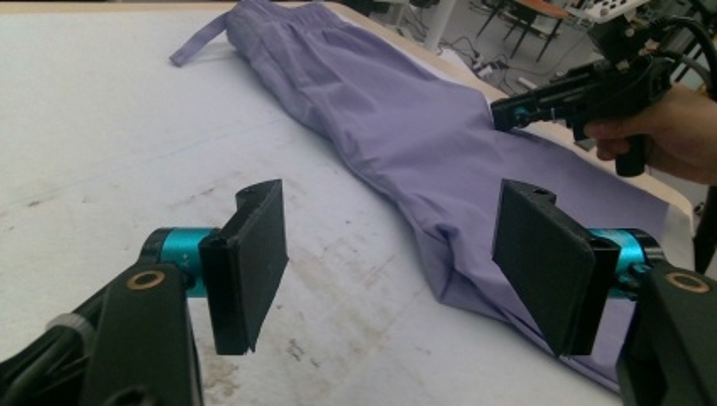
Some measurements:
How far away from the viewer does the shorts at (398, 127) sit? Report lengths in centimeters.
29.2 cm
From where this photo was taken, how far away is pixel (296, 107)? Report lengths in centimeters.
27.5 cm
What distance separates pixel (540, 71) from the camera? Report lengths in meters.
3.032 m
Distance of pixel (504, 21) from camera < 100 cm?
no
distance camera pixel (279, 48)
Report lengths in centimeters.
28.4 cm
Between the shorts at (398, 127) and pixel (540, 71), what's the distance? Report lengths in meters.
3.278 m
